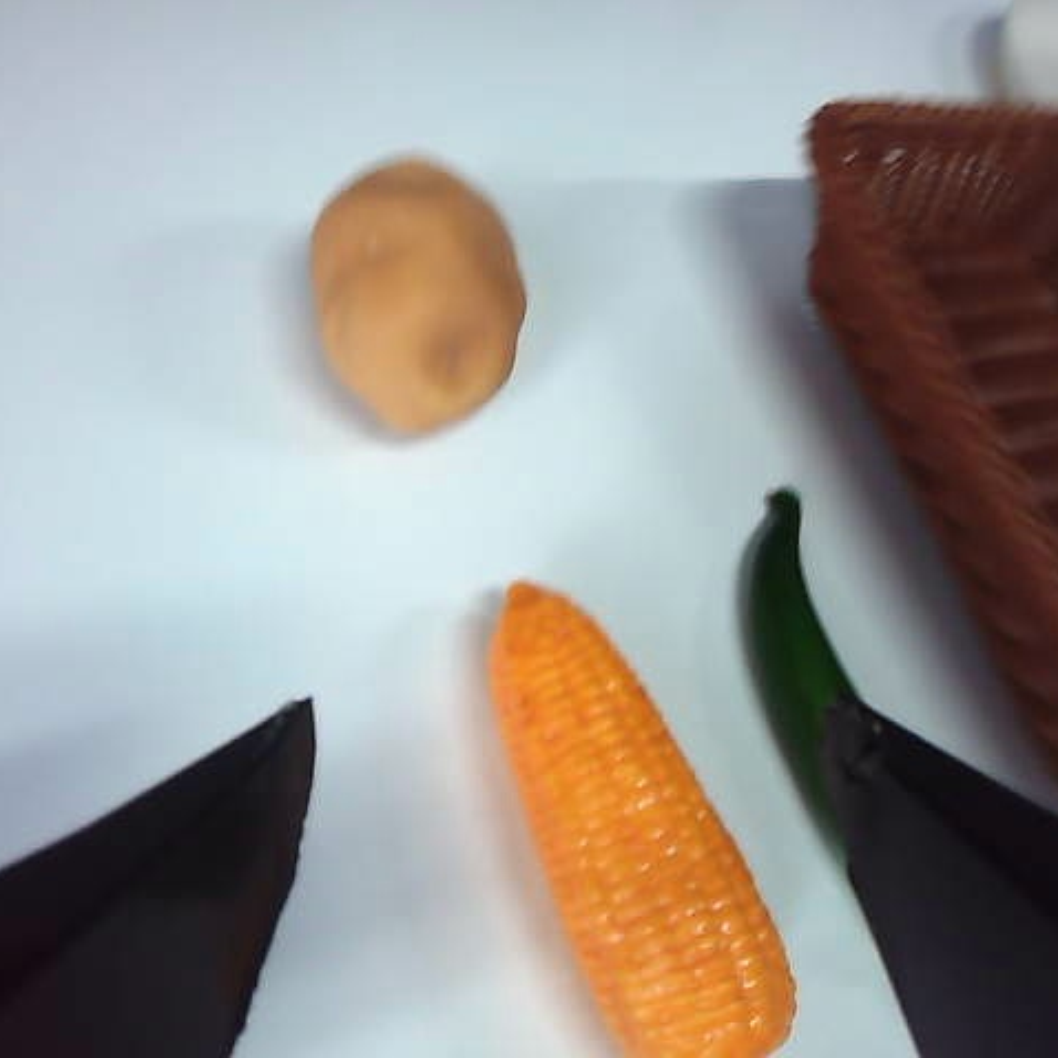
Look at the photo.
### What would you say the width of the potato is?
6.4 cm.

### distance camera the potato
28.3 cm.

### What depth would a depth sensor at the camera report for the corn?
23.6 cm.

